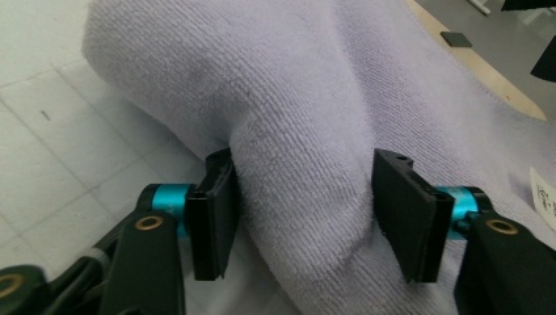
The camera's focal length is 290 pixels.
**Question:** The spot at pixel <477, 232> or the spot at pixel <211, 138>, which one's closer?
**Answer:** spot at pixel <477, 232>

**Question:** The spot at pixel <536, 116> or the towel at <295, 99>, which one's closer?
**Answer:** towel at <295, 99>

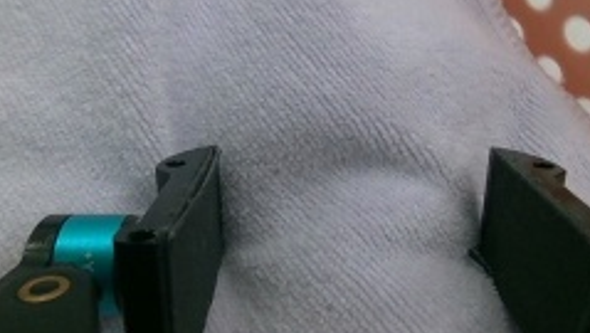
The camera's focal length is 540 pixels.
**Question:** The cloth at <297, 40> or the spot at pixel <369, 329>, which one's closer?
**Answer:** spot at pixel <369, 329>

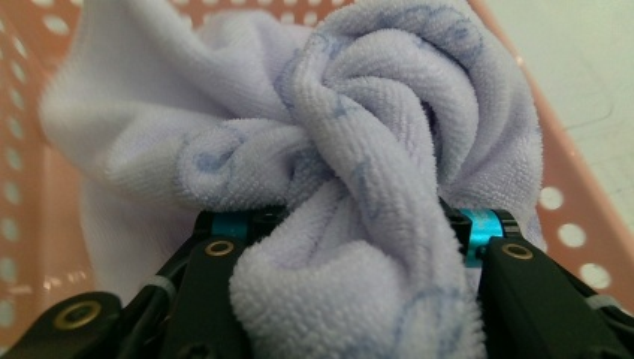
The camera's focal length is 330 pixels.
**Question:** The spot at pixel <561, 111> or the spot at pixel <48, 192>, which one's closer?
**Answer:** spot at pixel <48, 192>

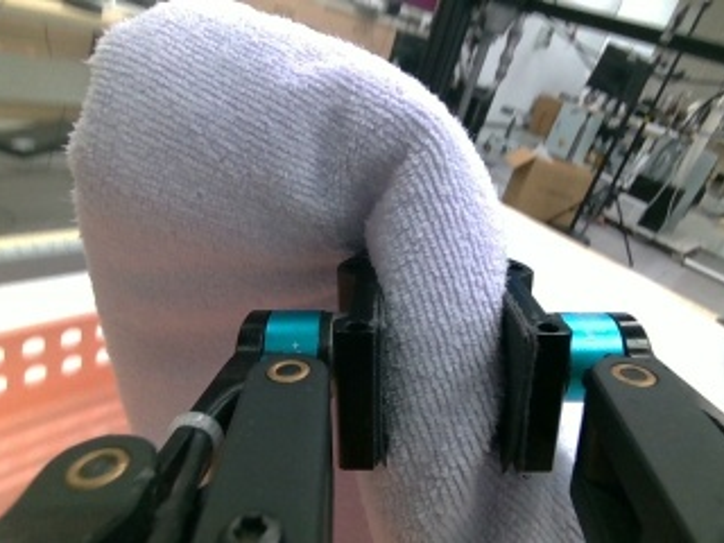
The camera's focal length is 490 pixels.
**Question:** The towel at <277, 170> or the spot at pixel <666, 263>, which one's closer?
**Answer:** towel at <277, 170>

